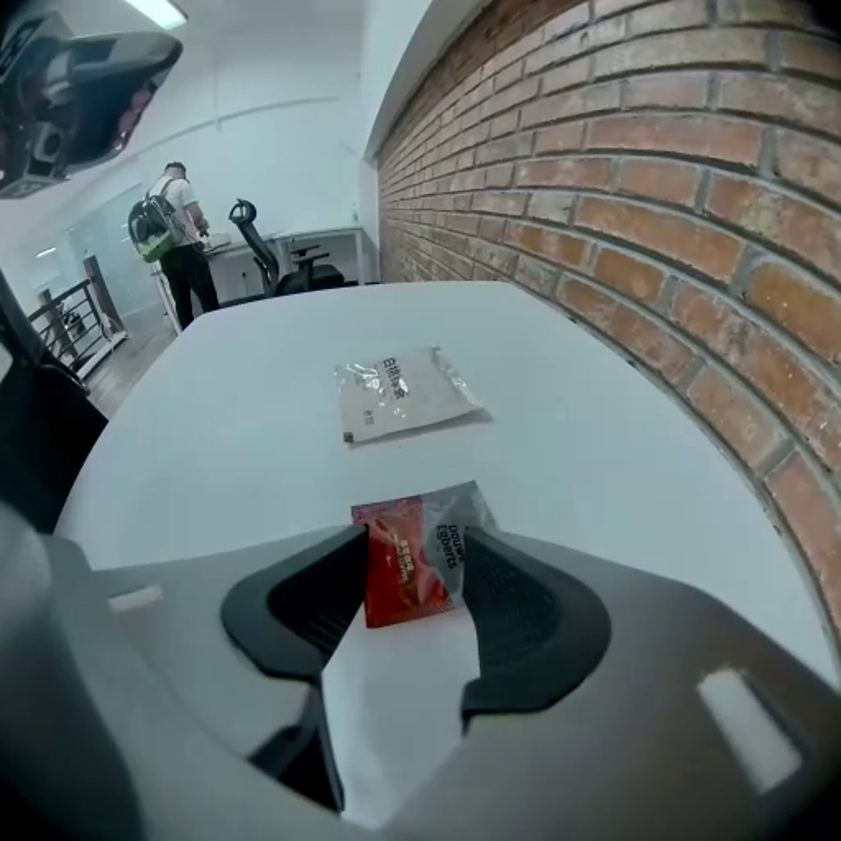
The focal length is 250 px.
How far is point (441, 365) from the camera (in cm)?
20.3
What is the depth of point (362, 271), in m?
2.214
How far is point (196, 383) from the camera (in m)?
0.199
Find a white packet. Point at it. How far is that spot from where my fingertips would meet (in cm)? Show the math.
Where the fingertips would meet: pixel (403, 529), depth ≈ 10.7 cm
White packet: pixel (411, 390), depth ≈ 18.7 cm
Ahead = object depth − fingertip depth = 18.7 − 10.7 = 8.0 cm
Right of the fingertips ≈ 0.1 cm
Down from the fingertips ≈ -7.1 cm
Distance = √(ahead² + right² + down²) = √(8.0² + 0.1² + (-7.1)²) = 10.7 cm
